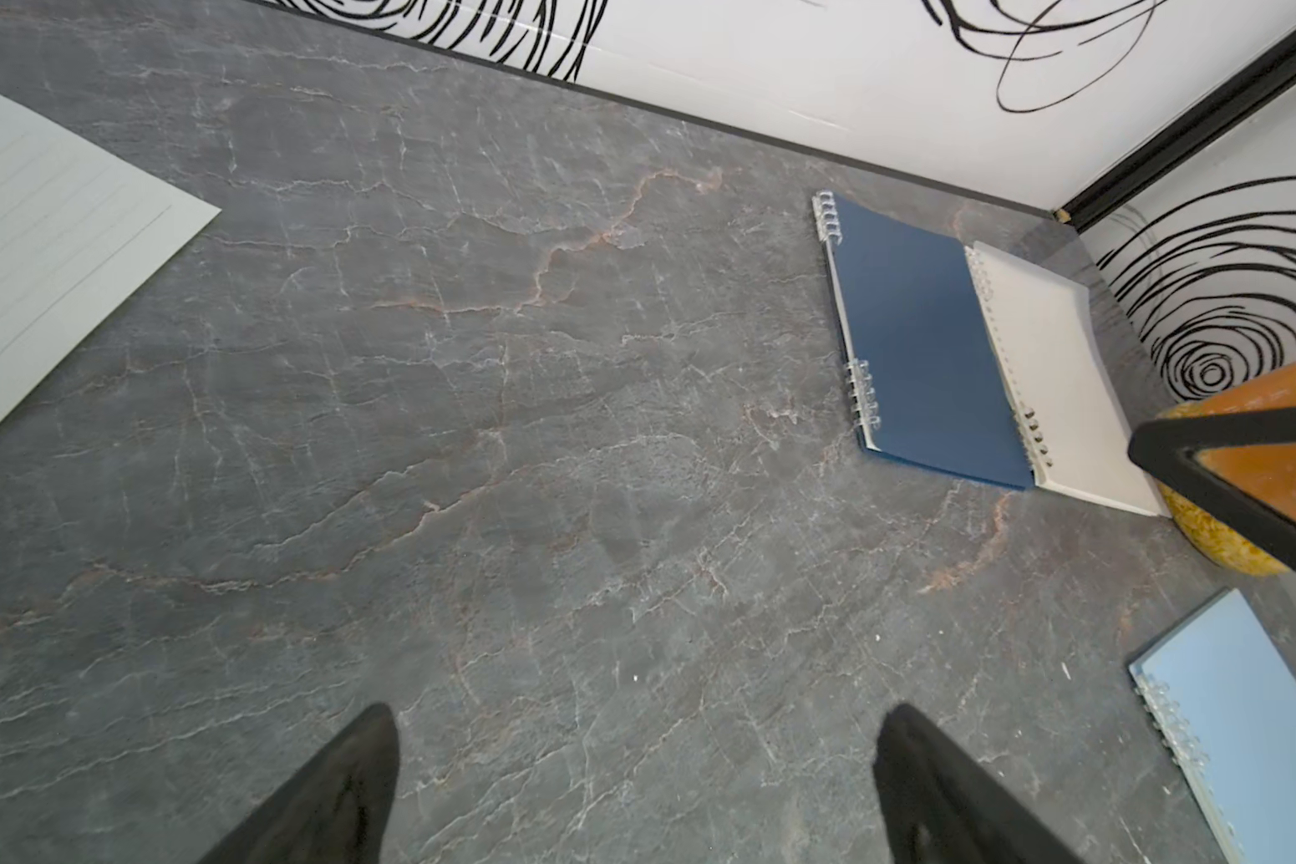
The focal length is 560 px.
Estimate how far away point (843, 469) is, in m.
0.33
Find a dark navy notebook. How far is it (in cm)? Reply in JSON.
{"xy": [935, 414], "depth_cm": 38.3}
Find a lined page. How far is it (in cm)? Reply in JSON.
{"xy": [5, 230], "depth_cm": 20.6}
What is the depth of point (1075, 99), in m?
0.53
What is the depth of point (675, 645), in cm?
24.4
